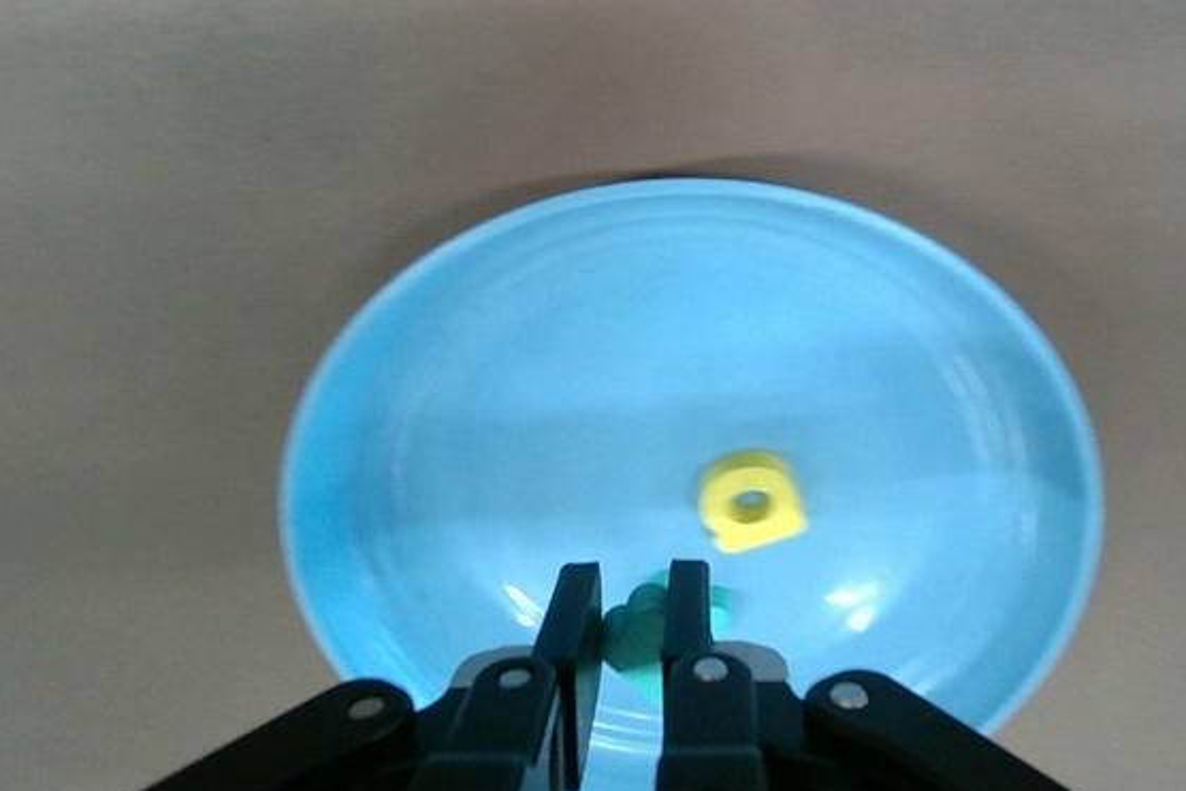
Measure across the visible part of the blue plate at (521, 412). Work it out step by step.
True size ≈ 18.2 cm
Opposite edges: (293, 430), (1097, 464)
Apparent size = √((1097 - 293)² + (464 - 430)²) = 805 px
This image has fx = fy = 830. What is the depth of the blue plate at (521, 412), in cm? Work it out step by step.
Depth = focal length · true size / apparent size = 830 · 18.2 / 805 = 18.8 cm
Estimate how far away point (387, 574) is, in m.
0.216
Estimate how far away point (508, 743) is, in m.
0.097
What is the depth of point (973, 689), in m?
0.224
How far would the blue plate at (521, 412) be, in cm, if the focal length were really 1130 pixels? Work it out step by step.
Depth = focal length · true size / apparent size = 1130 · 18.2 / 805 = 25.5 cm
